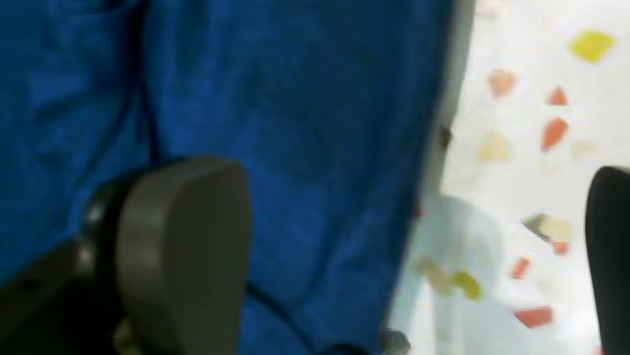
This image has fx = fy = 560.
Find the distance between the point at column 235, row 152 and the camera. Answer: 21.8 centimeters, roughly.
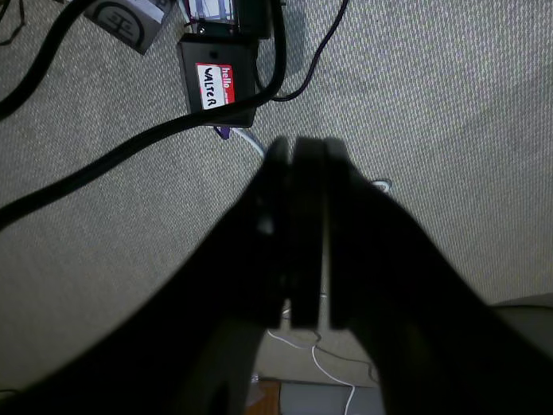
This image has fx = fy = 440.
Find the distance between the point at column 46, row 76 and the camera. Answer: 75.0 centimeters, roughly.
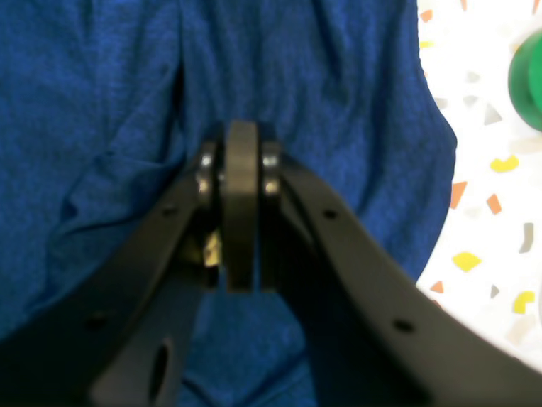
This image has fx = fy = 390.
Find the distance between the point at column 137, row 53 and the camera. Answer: 16.2 centimeters, roughly.
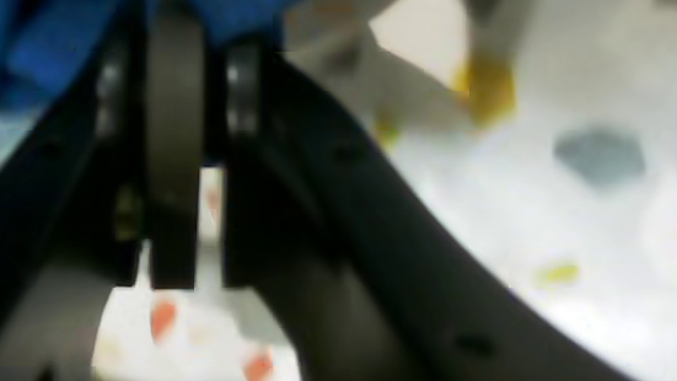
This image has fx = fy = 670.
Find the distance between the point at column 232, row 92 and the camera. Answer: 9.4 centimeters, roughly.
